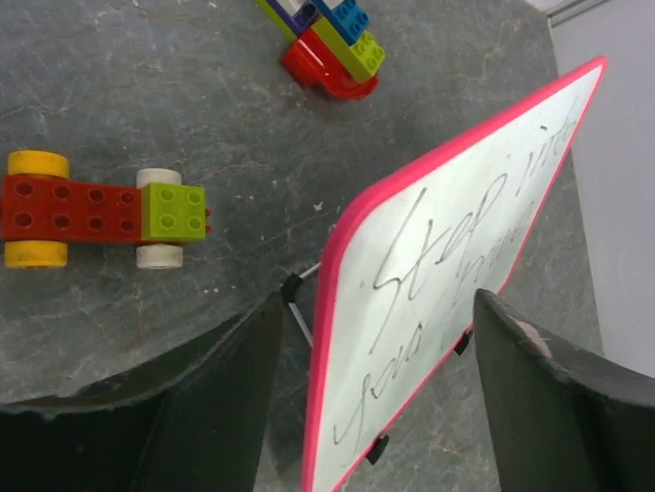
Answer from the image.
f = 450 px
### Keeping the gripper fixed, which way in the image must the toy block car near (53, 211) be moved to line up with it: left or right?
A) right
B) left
A)

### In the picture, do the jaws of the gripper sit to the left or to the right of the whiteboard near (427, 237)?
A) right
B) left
B)

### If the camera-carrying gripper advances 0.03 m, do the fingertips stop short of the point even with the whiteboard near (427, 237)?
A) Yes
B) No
A)

